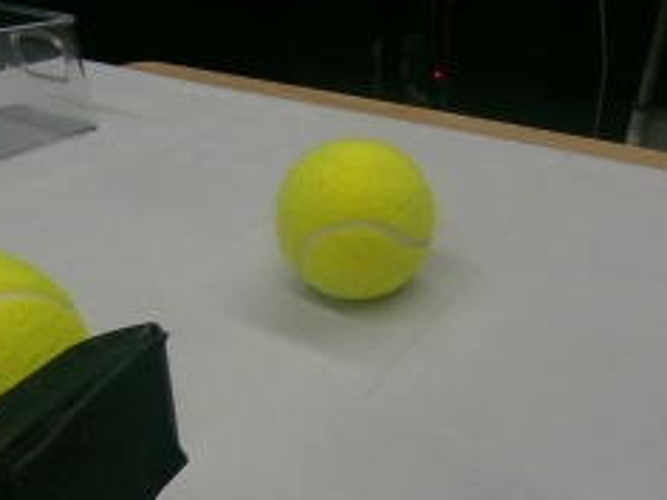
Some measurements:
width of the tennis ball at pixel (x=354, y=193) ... 61 millimeters
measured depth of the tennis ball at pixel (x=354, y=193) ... 228 millimeters
